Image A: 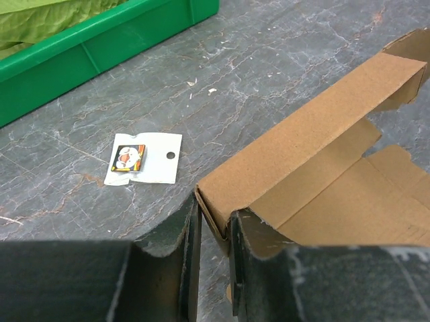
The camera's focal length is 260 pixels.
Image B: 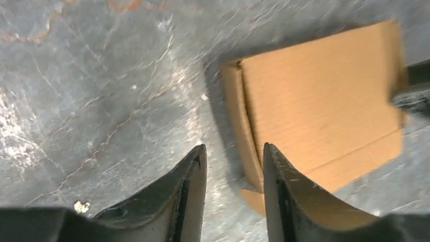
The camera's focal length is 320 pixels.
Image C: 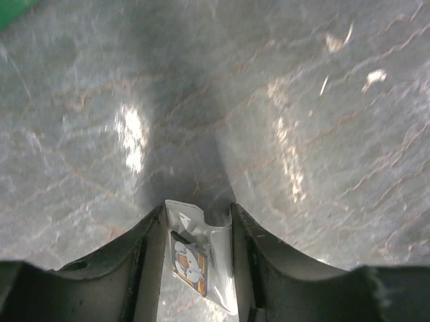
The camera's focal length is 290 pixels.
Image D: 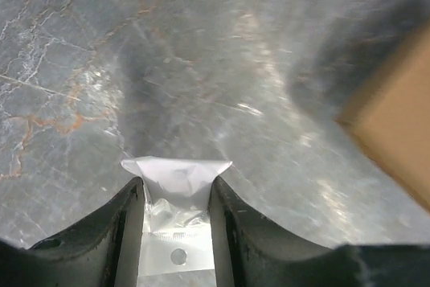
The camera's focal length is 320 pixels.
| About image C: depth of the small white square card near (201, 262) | 13.4 cm |
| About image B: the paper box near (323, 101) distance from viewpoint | 20.7 cm |
